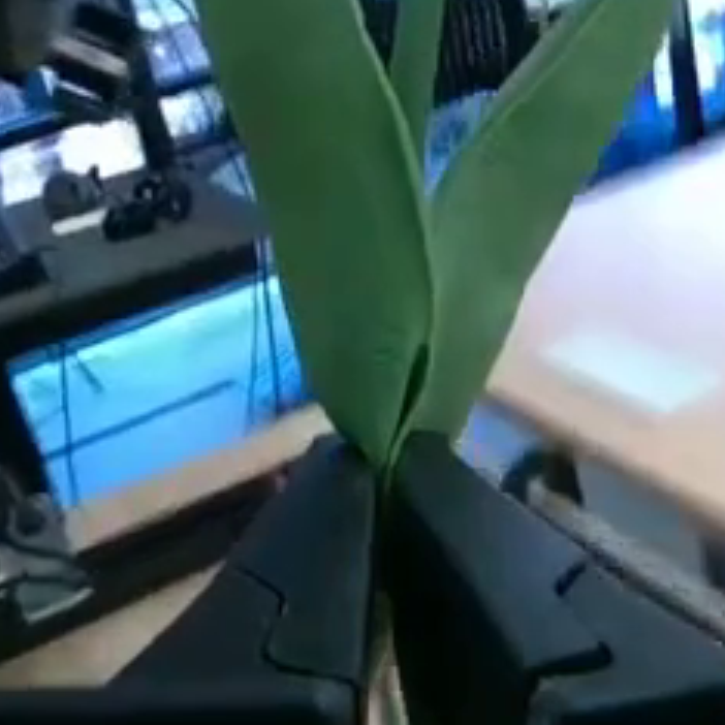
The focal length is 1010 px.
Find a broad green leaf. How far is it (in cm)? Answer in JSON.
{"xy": [518, 168], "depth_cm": 10.9}
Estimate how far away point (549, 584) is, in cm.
7.1
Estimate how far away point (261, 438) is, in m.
0.960
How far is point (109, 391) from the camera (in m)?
3.457
